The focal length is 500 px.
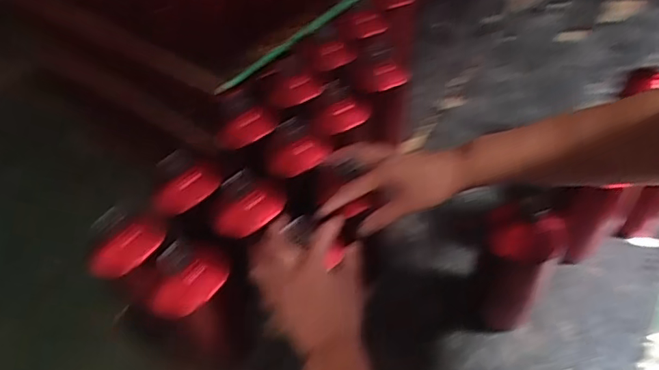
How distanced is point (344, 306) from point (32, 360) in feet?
6.54

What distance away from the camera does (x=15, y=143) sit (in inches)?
60.88

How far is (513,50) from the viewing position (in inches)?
39.59

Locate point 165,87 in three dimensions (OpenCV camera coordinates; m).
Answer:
(-0.389, -0.232, 1.187)

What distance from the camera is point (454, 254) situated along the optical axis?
707mm

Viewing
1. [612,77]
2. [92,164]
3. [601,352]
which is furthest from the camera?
[92,164]

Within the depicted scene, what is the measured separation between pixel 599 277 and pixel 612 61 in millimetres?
472

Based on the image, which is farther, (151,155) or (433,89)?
(151,155)

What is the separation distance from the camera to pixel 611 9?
1.08 meters

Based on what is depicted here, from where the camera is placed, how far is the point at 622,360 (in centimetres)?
58.8

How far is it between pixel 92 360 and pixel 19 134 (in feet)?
2.94

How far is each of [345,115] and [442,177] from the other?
0.682 feet

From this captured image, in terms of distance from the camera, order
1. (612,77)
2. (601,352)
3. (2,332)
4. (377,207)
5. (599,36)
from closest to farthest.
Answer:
(377,207) → (601,352) → (612,77) → (599,36) → (2,332)

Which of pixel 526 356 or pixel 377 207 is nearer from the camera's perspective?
pixel 377 207

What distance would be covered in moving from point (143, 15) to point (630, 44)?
3.206ft

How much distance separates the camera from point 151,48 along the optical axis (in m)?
1.04

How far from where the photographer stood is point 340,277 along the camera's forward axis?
0.48 meters

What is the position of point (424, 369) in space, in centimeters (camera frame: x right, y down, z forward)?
(11.5, 22.4, 60.8)

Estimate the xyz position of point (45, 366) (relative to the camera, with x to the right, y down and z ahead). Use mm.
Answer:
(-1117, 714, 1976)

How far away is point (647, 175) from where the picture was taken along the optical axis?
46.9 cm

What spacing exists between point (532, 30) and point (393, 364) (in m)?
0.78

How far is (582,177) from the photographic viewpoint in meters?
0.47

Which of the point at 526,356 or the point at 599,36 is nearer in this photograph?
the point at 526,356
